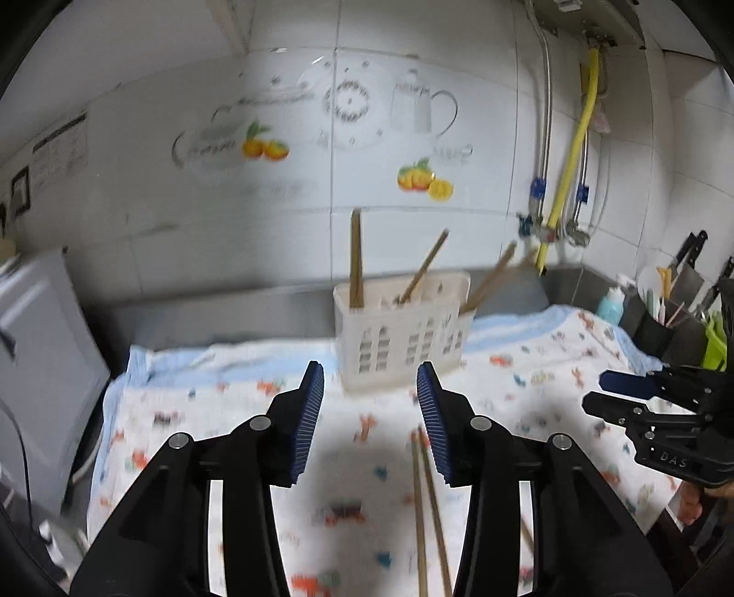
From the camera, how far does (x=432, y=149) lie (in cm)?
39.2

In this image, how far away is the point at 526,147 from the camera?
42.5 centimetres

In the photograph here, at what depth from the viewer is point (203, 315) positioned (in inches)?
15.09

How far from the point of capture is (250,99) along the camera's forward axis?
28.8 cm

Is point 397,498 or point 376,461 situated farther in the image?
point 376,461

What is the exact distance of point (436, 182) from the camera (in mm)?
421

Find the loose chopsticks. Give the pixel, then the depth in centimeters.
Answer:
(419, 518), 22.0 centimeters

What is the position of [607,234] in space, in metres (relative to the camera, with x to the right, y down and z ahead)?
(0.599, -0.158, 0.514)

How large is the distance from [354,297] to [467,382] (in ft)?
0.773

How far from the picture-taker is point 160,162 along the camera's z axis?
0.285m

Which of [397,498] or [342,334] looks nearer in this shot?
[397,498]

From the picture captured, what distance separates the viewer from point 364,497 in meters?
0.244

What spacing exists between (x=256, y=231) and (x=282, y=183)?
0.259 ft

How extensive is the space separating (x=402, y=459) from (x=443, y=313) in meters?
0.187

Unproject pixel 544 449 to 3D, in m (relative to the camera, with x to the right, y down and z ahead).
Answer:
(0.052, 0.045, 0.063)

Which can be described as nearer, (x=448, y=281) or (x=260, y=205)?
(x=260, y=205)

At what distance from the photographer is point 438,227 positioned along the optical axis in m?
0.459

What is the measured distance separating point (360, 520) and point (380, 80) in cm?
54.7
